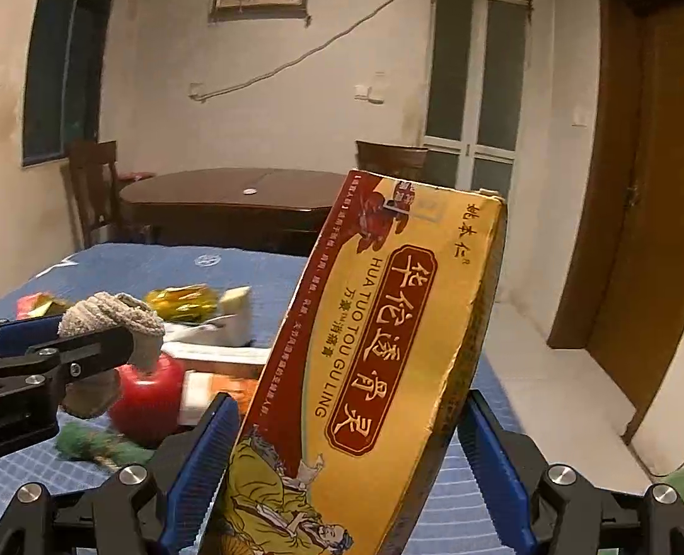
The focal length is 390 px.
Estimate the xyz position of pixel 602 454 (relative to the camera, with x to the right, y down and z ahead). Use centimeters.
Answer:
(110.2, 73.6, 123.1)

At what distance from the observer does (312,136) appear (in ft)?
7.343

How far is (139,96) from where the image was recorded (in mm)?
2091

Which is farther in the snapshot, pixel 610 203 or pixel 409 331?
pixel 610 203

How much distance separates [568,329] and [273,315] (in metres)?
2.109

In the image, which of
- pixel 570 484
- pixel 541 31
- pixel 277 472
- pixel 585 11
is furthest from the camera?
pixel 541 31

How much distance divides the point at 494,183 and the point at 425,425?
2.619 metres

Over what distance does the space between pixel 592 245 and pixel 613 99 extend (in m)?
0.840

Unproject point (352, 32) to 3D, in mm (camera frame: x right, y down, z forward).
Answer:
(57, -1494, 2012)

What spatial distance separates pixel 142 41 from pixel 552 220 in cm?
289.8

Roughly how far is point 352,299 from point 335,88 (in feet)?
7.687

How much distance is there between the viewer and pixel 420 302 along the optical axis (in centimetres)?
9.4

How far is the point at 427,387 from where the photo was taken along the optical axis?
0.285ft

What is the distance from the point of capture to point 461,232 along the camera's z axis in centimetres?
9.8

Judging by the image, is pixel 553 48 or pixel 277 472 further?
pixel 553 48

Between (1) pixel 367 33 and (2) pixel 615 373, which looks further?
(1) pixel 367 33

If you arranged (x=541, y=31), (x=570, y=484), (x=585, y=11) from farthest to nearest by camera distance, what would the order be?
(x=541, y=31) → (x=585, y=11) → (x=570, y=484)

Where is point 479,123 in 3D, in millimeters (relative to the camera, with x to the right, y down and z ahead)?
(889, -1017, 2275)

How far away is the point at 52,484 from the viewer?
207 millimetres

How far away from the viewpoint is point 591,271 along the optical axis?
188.5 centimetres

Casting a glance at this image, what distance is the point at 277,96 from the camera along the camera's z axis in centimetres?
214.7

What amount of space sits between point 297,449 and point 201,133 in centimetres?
247.9

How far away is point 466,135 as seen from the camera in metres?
2.306
